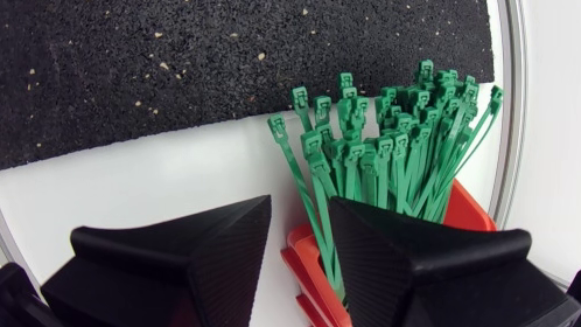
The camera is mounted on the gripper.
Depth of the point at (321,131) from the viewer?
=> 132 millimetres
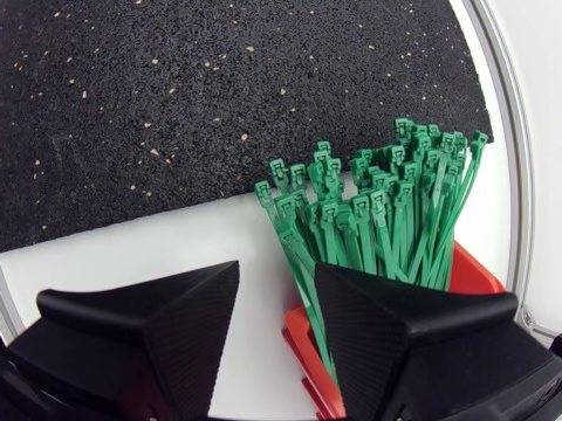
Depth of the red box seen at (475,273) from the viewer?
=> 152 millimetres
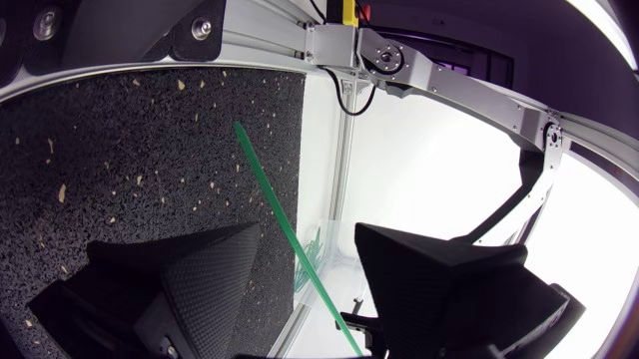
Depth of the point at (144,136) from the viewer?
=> 113 millimetres
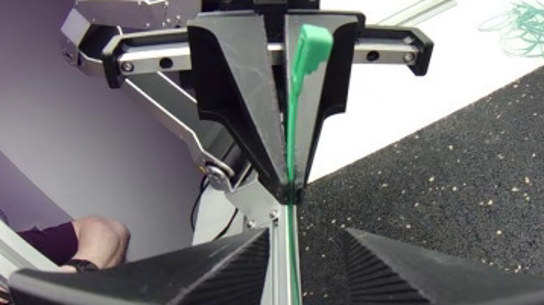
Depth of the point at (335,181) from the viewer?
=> 492 millimetres
